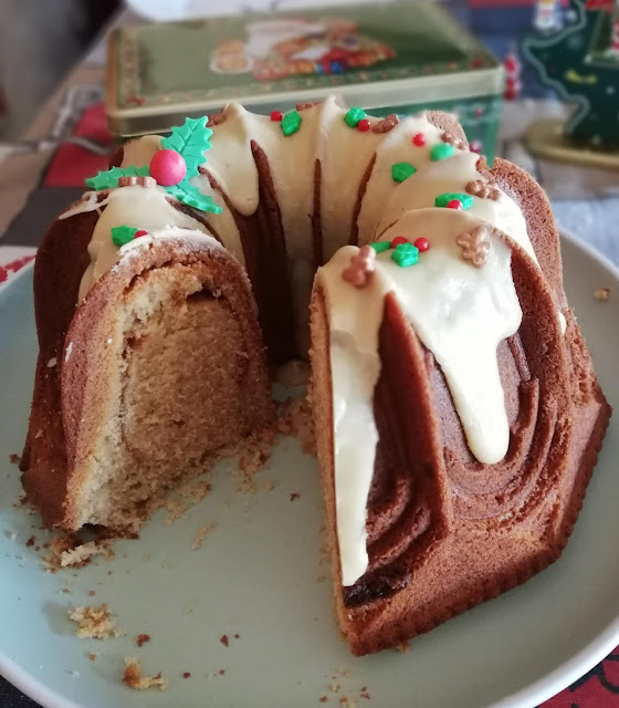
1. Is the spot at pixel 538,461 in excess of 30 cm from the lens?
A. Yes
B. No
A
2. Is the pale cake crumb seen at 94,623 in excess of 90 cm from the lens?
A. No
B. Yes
A
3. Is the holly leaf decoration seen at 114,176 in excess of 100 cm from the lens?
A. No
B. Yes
A
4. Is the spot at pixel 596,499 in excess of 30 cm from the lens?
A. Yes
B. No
A
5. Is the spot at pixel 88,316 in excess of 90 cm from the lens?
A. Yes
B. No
B
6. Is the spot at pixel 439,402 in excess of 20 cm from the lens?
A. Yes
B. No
A
